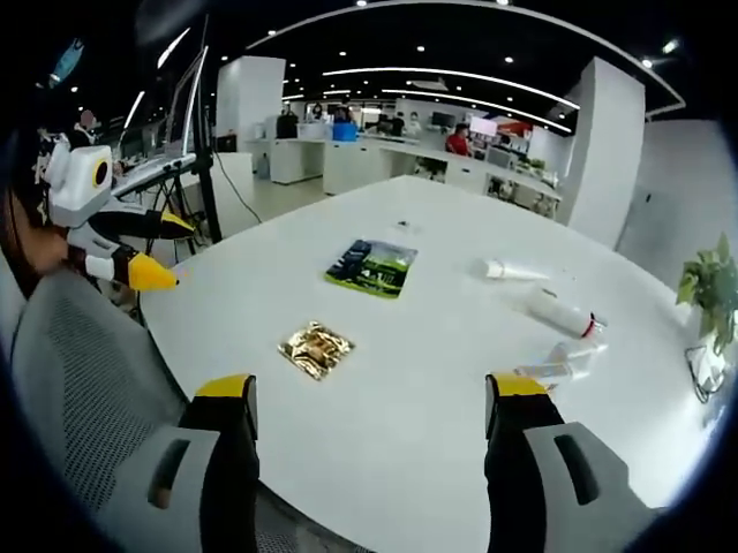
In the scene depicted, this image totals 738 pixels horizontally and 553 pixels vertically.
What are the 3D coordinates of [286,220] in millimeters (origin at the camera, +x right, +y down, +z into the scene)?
(-201, -122, 549)

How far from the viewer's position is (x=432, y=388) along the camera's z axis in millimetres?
226

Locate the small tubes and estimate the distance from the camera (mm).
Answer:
(562, 366), 208 mm

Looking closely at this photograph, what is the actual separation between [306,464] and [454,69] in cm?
565.7

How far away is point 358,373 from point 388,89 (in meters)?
6.545

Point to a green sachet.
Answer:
(371,267)

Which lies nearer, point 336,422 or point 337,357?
point 336,422

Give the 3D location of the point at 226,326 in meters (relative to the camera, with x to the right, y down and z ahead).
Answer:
(-0.184, 0.070, 0.267)

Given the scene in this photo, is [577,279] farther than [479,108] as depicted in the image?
No

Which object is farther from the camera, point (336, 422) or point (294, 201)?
point (294, 201)

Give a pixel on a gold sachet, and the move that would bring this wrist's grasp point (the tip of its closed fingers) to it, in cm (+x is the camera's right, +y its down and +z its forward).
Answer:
[315, 349], offset (-7.3, 3.1, 12.9)

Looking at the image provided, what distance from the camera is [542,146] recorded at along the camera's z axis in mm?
4132

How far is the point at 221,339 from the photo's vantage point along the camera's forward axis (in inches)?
9.81

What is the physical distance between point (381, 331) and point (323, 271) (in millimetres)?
149

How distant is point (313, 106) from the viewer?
179.78 inches

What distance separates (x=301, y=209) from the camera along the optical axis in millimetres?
617

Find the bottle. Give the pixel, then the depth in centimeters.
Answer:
(562,312), 29.3 centimeters

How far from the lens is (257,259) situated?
39.8 cm

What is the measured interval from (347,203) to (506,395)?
2.146 feet

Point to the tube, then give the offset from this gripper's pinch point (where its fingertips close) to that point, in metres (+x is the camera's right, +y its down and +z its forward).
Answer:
(513,272), offset (0.255, -0.054, 0.272)

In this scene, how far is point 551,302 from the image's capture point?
30.5cm

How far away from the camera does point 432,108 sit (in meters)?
4.776
